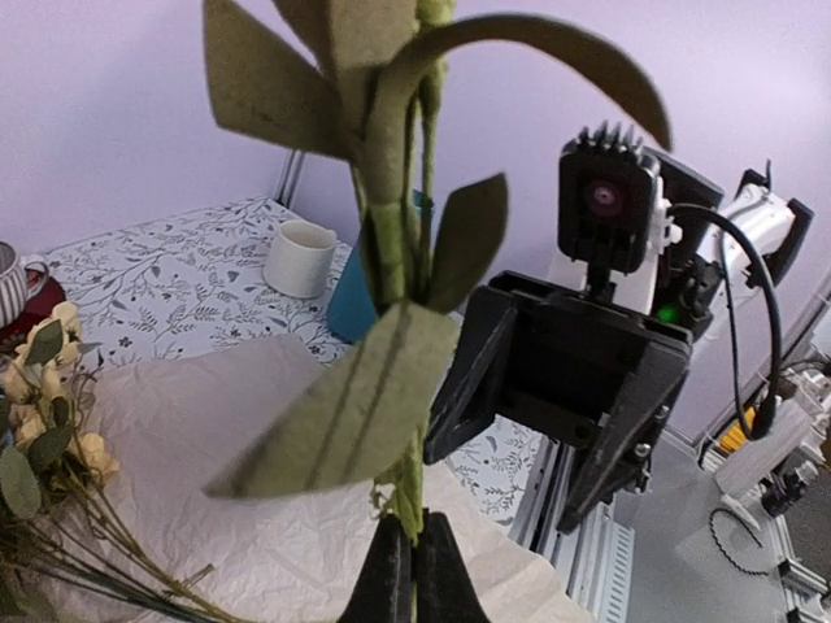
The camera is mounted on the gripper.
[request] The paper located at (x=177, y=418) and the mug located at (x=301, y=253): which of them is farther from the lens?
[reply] The mug
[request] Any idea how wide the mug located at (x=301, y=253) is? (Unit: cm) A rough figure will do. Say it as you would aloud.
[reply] Nine centimetres
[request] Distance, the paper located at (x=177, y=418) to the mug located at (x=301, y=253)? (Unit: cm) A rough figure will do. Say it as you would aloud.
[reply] Thirty centimetres
